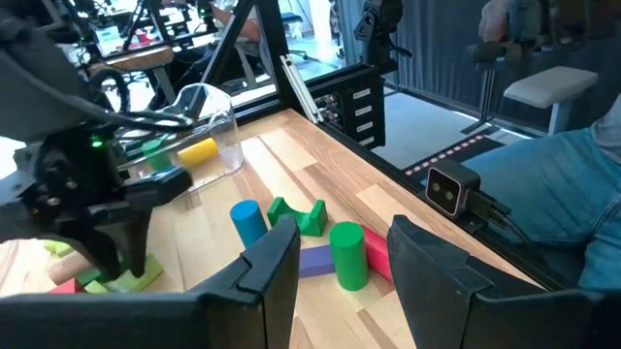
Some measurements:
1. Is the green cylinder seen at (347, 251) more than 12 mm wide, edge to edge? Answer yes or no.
yes
